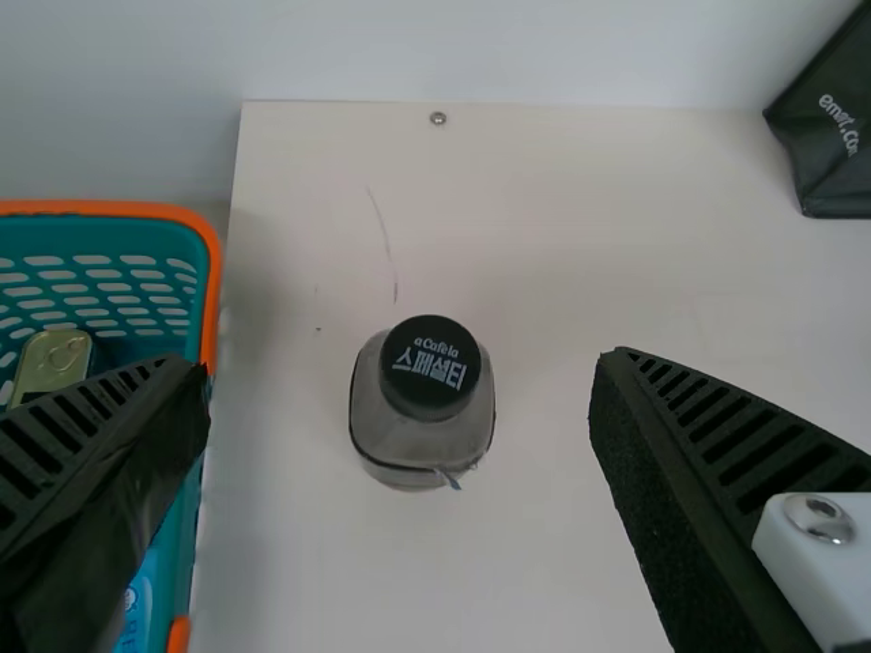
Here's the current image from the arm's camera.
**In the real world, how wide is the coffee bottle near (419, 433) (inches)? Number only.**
2.5

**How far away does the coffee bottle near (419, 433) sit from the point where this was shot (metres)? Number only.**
0.211

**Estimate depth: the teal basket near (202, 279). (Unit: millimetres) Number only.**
320

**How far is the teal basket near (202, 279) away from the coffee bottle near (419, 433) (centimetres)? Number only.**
18.7

